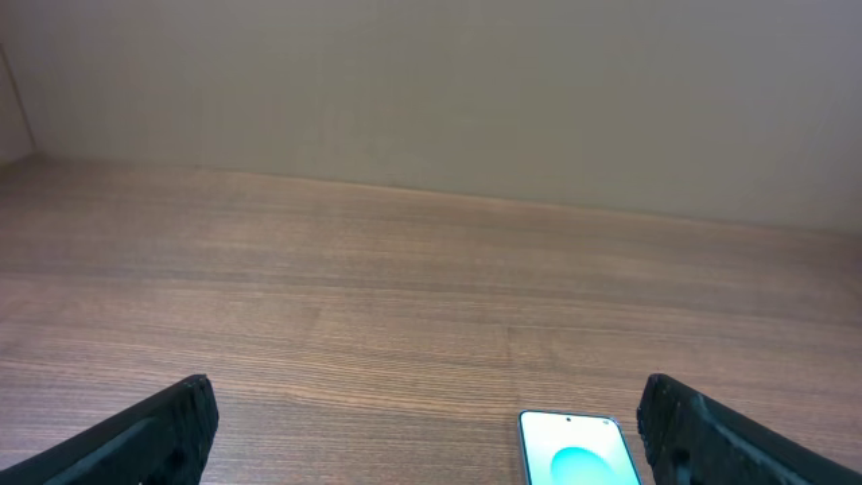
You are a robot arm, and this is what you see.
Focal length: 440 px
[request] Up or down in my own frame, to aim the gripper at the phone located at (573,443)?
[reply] down
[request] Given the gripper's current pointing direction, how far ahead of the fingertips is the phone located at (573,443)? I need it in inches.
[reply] about 4.8 in
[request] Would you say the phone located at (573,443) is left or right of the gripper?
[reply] right
